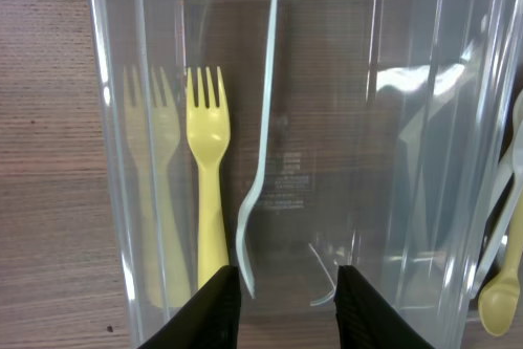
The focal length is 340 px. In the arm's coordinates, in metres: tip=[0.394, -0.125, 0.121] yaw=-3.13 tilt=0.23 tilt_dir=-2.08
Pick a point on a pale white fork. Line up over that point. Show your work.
Pale white fork: at (260, 151)
Where the gripper would land: (266, 162)
Offset right in the image ~ -0.004 m
Offset up in the image ~ 0.007 m
Image right, in the arm's axes = (cos(yaw), sin(yaw)) = (cos(-3.13), sin(-3.13)) = (-1.000, -0.012)
Image up, in the arm's axes = (-sin(yaw), cos(yaw)) = (0.012, -1.000)
Move = offset right * image right + offset up * image up = -0.004 * (-1.000, -0.012) + 0.007 * (0.012, -1.000) = (0.004, -0.007) m
New position = tip + move = (0.394, -0.125) + (0.004, -0.007) = (0.398, -0.132) m
Length of the move = sqrt(0.004**2 + (-0.007)**2) = 0.008 m
Lined up before moving (within 0.02 m)? 0.008 < 0.02, so yes
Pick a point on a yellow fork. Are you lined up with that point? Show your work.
Yellow fork: at (204, 171)
Where the gripper would land: (266, 162)
Offset right in the image ~ -0.037 m
Offset up in the image ~ -0.002 m
Image right, in the arm's axes = (cos(yaw), sin(yaw)) = (cos(-3.13), sin(-3.13)) = (-1.000, -0.012)
Image up, in the arm's axes = (-sin(yaw), cos(yaw)) = (0.012, -1.000)
Move = offset right * image right + offset up * image up = -0.037 * (-1.000, -0.012) + (-0.002) * (0.012, -1.000) = (0.037, 0.002) m
New position = tip + move = (0.394, -0.125) + (0.037, 0.002) = (0.431, -0.123) m
Length of the move = sqrt(0.037**2 + 0.002**2) = 0.037 m
Lined up (within 0.02 m)? 0.037 >= 0.02, so no
